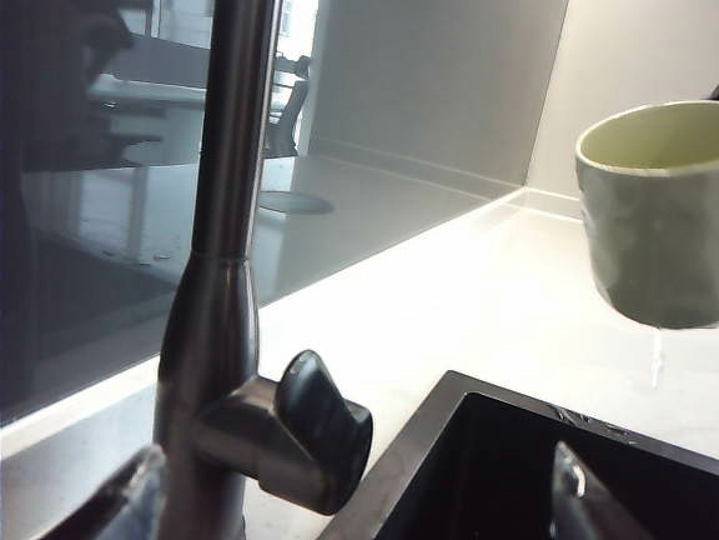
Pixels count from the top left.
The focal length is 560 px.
Question: Compute the distance along the gripper's forward axis from the finger tips to the mug at x=680, y=214. Answer in a sentence.
Answer: Moving straight along its axis, the tool tip reaches the level of the mug at x=680, y=214 after 174 millimeters.

Question: How much do the fingers need to go left or right to get in line with the mug at x=680, y=214? Answer in a sentence.
Answer: I need to move sideways to line up with the mug at x=680, y=214, and the move is 133 millimeters right.

